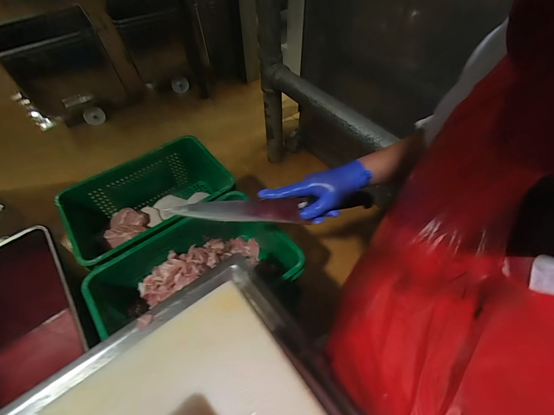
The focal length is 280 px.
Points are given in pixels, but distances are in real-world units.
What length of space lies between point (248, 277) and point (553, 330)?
54.7 centimetres

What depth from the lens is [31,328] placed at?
48.17 inches

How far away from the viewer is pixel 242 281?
655 mm

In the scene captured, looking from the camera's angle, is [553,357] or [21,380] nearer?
[553,357]

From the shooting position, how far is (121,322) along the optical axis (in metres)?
0.861

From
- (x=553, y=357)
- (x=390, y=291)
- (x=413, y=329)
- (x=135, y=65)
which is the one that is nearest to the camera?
(x=553, y=357)

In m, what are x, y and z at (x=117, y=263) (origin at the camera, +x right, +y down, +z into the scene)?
(-0.449, 0.159, 0.791)

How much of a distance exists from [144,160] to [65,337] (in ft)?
3.176

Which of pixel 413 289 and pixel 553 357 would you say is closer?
pixel 553 357

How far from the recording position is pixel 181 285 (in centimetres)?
86.4

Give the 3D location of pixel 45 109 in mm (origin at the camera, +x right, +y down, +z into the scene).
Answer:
(-1767, -748, 2144)

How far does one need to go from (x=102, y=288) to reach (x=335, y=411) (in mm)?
706

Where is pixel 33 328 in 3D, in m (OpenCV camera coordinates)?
(-1.067, 0.532, 1.233)

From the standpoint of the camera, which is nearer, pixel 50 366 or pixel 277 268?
pixel 277 268

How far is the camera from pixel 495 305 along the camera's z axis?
18.7 cm

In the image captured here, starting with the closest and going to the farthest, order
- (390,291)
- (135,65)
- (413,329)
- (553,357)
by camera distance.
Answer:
(553,357) < (413,329) < (390,291) < (135,65)

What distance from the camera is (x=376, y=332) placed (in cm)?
33.0

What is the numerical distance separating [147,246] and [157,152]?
403 millimetres

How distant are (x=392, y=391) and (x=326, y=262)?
1.411 m

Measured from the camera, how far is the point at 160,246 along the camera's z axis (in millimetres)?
878

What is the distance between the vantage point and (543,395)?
156 mm

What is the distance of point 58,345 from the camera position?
1305mm

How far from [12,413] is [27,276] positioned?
0.864 meters
